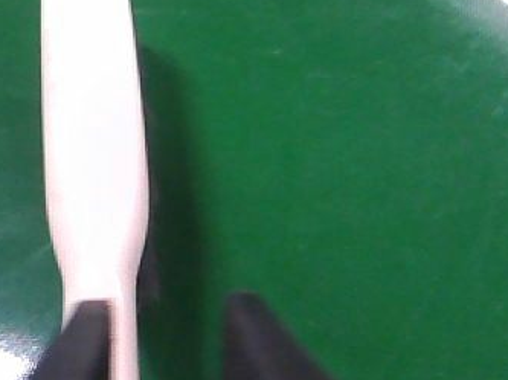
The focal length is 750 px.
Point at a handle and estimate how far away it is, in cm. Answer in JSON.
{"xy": [95, 164], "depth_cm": 27.1}
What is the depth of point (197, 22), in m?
0.385
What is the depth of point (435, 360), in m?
0.284
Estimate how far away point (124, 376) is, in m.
0.219
